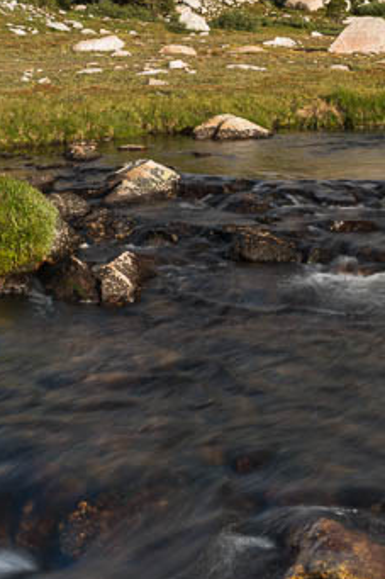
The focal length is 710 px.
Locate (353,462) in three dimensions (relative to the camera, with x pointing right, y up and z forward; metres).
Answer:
(1.37, -1.44, 6.58)

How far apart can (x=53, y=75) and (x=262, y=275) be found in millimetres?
26013

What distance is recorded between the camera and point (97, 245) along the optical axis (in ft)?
43.1

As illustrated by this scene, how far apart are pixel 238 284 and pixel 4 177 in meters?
5.34

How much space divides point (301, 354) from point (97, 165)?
12.1 meters

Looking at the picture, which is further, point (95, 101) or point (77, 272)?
point (95, 101)

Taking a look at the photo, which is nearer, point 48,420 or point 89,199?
point 48,420

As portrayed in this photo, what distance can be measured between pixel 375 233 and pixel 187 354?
5932 millimetres

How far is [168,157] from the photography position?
20.7 metres

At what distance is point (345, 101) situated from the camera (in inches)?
1069

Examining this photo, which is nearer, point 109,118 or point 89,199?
point 89,199

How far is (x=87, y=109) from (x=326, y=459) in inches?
810

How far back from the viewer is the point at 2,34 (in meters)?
54.5

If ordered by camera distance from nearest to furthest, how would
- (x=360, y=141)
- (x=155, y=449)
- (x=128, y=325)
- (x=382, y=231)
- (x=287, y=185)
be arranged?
(x=155, y=449) < (x=128, y=325) < (x=382, y=231) < (x=287, y=185) < (x=360, y=141)

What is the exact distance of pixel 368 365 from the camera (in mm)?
8620

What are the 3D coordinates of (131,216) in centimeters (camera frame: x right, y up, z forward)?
(-129, 157, 1471)

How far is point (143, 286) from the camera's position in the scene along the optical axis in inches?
444

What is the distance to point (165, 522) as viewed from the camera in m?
6.08

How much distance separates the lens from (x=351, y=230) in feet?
45.0

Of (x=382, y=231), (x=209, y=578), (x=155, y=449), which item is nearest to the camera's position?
(x=209, y=578)

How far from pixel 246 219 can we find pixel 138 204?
263 cm

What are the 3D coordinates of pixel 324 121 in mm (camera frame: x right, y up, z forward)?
(4948, 6358, 26227)

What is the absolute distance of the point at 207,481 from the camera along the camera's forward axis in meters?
6.49
